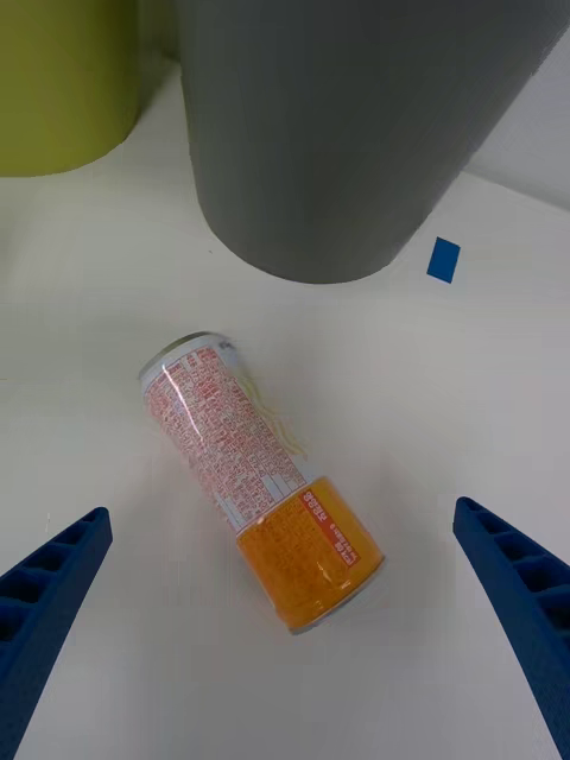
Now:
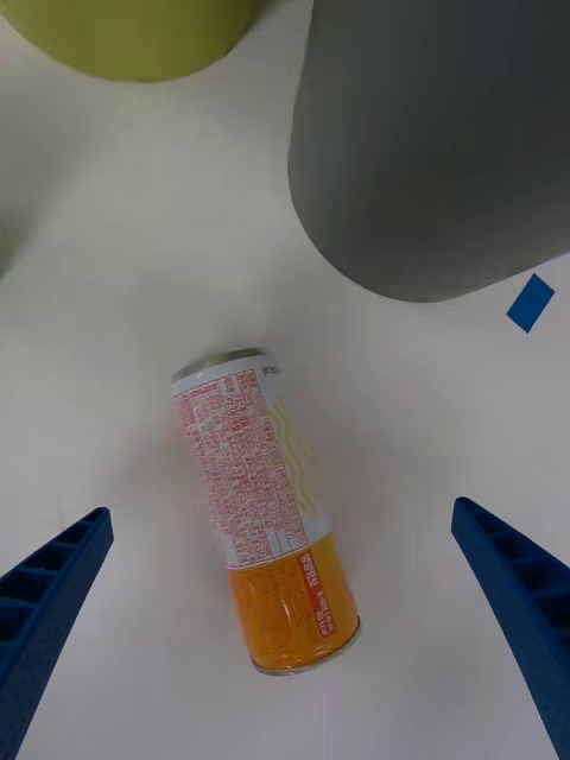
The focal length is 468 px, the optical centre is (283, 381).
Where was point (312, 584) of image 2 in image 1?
[322, 519]
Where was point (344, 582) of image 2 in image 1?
[355, 516]
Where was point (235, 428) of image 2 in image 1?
[207, 395]
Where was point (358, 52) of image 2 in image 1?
[217, 62]
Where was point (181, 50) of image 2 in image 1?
[86, 138]
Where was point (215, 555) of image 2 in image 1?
[227, 550]
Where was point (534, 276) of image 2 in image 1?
[439, 238]
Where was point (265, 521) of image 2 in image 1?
[259, 471]
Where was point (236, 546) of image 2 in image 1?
[239, 506]
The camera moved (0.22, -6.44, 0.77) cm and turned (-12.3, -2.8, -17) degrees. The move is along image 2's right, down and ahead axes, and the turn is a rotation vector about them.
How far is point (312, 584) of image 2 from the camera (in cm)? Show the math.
Match in image 1: (322, 519)
Lens distortion: small
Without the rotation = (322, 519) rotated by (12.3, 2.8, 17) degrees = (317, 425)
Parallax in y = 425 - 584 = -159 px
Pixels from centre = 425 - 381 = 44 px
Depth = (focal length × move down - pixels from centre × move ahead) / parallax = (468 × (-6.44) - 44 × 0.77) / (-159) = (-3013.92 - 33.88) / (-159) = -3047.8 / (-159) = 19.2 cm
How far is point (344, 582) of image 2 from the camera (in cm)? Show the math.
Match in image 1: (355, 516)
Lens distortion: small
Without the rotation = (355, 516) rotated by (12.3, 2.8, 17) degrees = (348, 432)
Parallax in y = 432 - 582 = -150 px
Pixels from centre = 432 - 381 = 51 px
Depth = (focal length × move down - pixels from centre × move ahead) / parallax = (468 × (-6.44) - 51 × 0.77) / (-150) = (-3013.92 - 39.27) / (-150) = -3053.19 / (-150) = 20.4 cm
